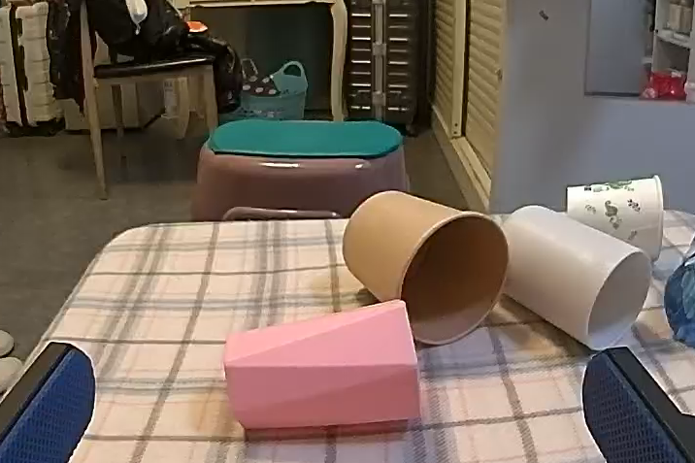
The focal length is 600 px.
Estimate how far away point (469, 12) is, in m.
2.011
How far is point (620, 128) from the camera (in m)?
1.344
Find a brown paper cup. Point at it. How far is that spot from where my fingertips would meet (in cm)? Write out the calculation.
Where the fingertips would meet: pixel (335, 335), depth ≈ 13.1 cm
Brown paper cup: pixel (464, 276), depth ≈ 40.9 cm
Ahead = object depth - fingertip depth = 40.9 - 13.1 = 27.8 cm
Right of the fingertips ≈ 9.0 cm
Down from the fingertips ≈ 3.3 cm
Straight-line distance = sqrt(ahead^2 + right^2 + down^2) = sqrt(27.8^2 + 9.0^2 + 3.3^2) = 29.4 cm
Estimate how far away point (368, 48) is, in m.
2.425
